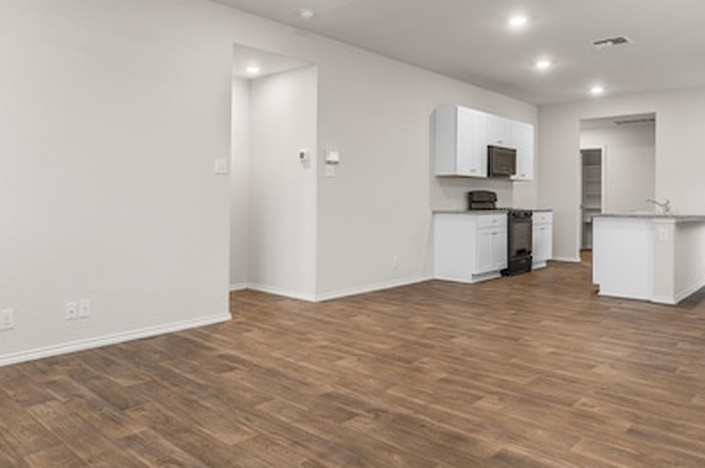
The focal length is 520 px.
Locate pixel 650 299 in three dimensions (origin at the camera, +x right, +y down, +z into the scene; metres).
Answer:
(3.08, 0.68, 5.60)

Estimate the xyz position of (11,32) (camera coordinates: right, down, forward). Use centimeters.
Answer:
(-221, -130, 326)

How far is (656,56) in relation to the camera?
6015 millimetres

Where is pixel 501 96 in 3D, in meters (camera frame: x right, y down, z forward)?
(2.36, -2.20, 8.47)

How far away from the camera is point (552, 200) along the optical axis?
930cm

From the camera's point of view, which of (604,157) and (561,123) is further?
(604,157)

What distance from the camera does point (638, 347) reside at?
385 cm

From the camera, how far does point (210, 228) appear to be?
4.43 metres

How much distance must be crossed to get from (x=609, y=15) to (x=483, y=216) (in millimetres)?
2778

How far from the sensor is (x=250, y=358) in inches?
137

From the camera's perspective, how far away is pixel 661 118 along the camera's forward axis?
26.3 feet

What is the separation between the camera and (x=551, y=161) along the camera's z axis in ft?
30.6

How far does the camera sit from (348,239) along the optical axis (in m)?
5.77

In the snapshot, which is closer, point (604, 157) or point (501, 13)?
point (501, 13)

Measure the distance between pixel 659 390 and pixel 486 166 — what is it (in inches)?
187

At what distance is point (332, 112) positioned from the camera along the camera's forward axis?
218 inches

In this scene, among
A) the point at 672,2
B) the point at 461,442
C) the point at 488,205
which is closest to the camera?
the point at 461,442

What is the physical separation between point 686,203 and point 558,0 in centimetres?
499

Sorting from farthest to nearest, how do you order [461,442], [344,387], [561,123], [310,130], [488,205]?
[561,123], [488,205], [310,130], [344,387], [461,442]

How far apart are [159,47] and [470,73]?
14.3ft

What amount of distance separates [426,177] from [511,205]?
253 centimetres

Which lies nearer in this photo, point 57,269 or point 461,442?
point 461,442

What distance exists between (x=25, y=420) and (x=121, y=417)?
44 cm
